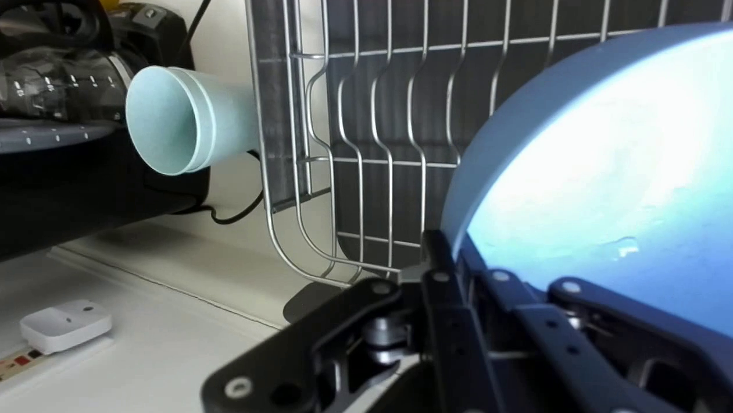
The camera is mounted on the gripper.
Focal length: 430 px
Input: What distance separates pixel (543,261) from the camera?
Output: 0.194 metres
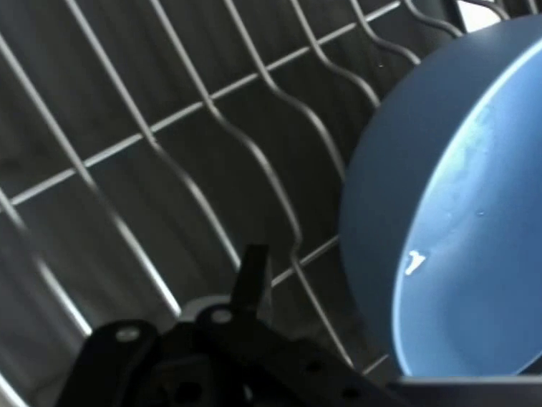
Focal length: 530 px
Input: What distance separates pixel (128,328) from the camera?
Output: 0.110 metres
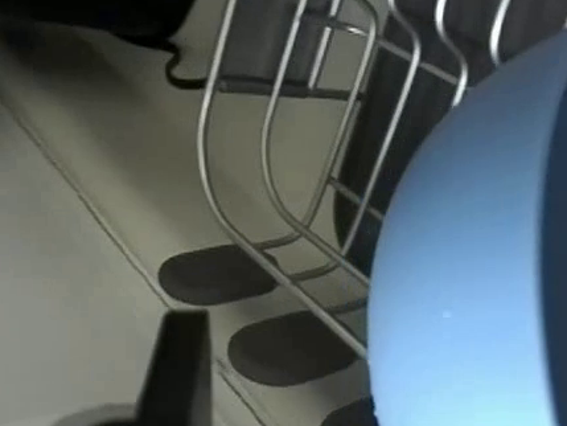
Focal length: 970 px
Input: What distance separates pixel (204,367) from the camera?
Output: 0.139 metres
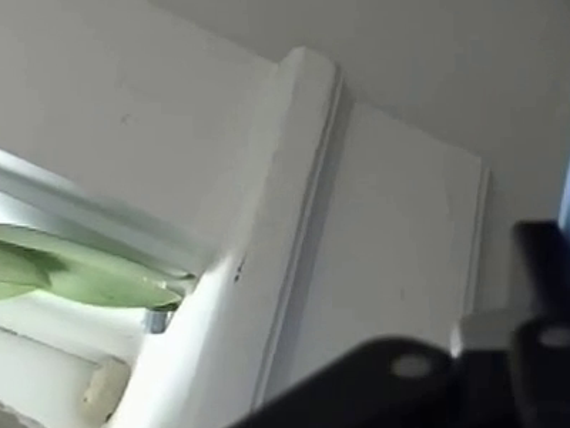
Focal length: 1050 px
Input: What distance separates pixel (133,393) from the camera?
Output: 0.382 metres
